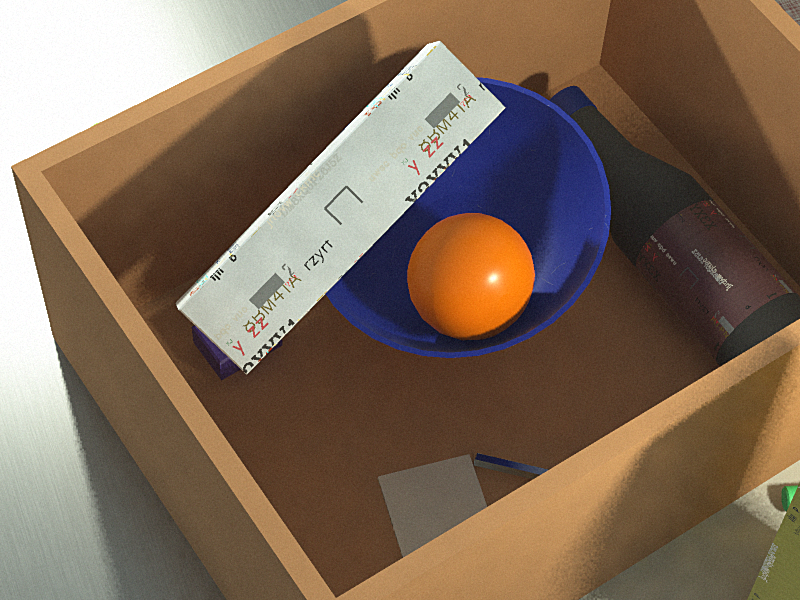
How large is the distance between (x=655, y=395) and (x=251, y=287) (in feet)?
0.88

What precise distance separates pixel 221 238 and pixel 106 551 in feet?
0.65

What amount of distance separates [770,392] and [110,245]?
0.37 meters

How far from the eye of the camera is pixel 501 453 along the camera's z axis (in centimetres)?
110.0

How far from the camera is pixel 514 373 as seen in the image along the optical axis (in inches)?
44.40

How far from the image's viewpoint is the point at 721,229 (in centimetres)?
111.3

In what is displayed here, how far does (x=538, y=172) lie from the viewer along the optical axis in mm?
1075

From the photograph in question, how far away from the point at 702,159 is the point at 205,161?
0.32 meters

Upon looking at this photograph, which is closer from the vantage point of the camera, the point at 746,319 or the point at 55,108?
the point at 746,319

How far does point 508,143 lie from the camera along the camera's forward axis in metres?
1.08

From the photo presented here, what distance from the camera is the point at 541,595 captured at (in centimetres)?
101.2

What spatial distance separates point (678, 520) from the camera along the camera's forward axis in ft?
3.46

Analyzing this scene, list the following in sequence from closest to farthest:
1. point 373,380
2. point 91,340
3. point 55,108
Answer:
1. point 91,340
2. point 373,380
3. point 55,108

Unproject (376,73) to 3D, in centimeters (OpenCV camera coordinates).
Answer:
(-1.3, -12.8, 110.4)

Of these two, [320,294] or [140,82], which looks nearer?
[320,294]

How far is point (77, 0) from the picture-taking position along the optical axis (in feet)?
4.17

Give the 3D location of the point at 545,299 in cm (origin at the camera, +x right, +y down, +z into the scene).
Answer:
(7.8, 0.0, 104.5)
